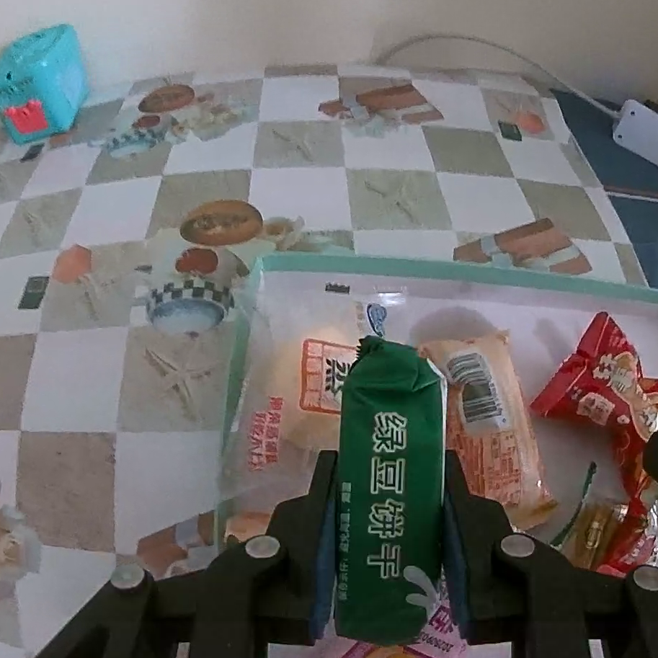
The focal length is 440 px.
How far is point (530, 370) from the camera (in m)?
0.241
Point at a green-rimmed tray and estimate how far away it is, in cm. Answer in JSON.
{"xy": [636, 295], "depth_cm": 25.4}
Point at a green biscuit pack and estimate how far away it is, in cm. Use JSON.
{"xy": [389, 476], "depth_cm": 9.6}
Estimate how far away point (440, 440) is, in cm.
9.9
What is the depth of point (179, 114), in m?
0.304
